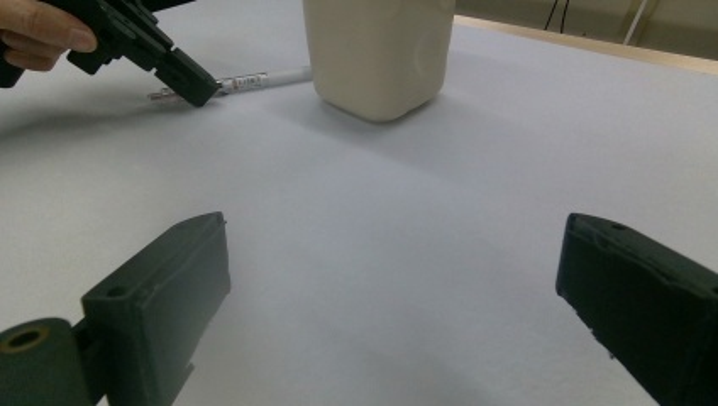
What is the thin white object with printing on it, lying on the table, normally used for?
It is a pen, normally used for writing.
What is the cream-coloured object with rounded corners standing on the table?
A cup or similar container
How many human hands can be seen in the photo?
One hand
Determine whether the cream cup near (378, 54) is positioned at a distance of less than 6 in from the camera.
nope
